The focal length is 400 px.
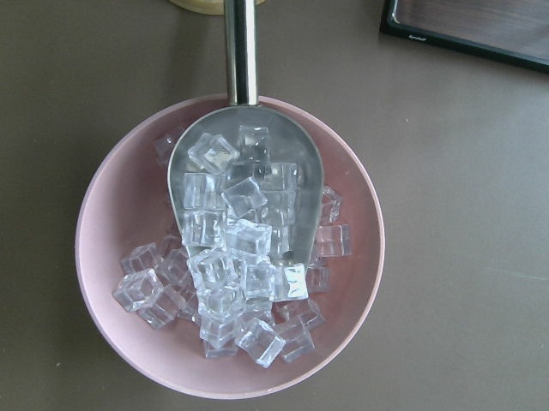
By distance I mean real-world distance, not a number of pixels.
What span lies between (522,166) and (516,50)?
4.29 inches

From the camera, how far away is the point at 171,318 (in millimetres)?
292

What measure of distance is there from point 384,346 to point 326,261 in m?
0.115

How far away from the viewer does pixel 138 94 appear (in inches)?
13.39

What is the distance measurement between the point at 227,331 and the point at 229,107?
151 mm

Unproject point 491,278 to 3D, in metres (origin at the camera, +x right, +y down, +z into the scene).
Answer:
(0.207, 0.072, 0.381)

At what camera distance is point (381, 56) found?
36.4cm

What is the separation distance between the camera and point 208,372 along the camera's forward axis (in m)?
0.278

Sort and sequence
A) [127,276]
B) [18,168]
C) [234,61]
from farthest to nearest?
[18,168], [127,276], [234,61]

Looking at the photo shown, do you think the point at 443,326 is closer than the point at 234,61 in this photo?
No

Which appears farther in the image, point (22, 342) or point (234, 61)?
point (22, 342)

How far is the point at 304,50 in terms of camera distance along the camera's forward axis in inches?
13.98

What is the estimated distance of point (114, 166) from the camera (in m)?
0.253

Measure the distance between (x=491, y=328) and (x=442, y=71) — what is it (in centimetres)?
25.0

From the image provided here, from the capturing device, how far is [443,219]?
37.4cm

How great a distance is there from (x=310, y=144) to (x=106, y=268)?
16.3 cm

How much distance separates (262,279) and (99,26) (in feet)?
0.841

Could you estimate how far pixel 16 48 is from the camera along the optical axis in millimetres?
328

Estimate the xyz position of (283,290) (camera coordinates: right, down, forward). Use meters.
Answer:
(0.005, 0.057, 0.262)

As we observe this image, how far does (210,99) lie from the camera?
9.88 inches

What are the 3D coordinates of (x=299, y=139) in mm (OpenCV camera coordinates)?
(15, -40, 249)

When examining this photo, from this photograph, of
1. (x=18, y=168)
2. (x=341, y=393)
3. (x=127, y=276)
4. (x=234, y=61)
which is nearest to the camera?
(x=234, y=61)

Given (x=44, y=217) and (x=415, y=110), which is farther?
(x=415, y=110)
